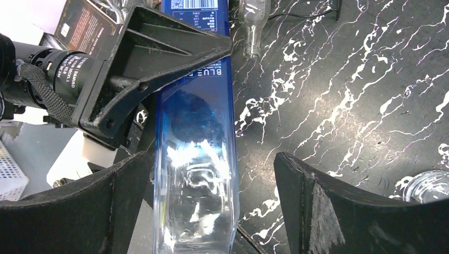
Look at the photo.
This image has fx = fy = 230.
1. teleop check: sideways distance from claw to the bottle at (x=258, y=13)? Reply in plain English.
From here, 2.7 inches to the right.
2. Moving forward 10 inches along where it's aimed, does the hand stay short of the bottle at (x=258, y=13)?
yes
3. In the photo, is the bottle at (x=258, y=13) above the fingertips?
Yes.
